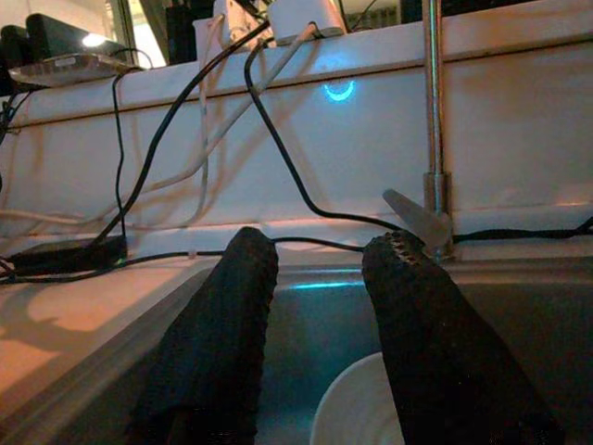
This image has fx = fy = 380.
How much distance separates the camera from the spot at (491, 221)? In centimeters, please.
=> The camera sees the spot at (491, 221) at a depth of 41.0 centimeters.
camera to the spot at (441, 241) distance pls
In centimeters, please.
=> From the viewpoint of this photo, the spot at (441, 241) is 36.0 centimeters away.
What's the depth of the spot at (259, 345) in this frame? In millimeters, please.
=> Seen from the camera, the spot at (259, 345) lies at a depth of 73 millimeters.
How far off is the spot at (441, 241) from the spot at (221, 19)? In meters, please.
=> The distance of the spot at (221, 19) from the spot at (441, 241) is about 0.346 meters.
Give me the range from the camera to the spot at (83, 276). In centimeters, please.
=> The estimated depth of the spot at (83, 276) from the camera is 45.2 centimeters.
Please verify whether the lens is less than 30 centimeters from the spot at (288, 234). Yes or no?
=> No
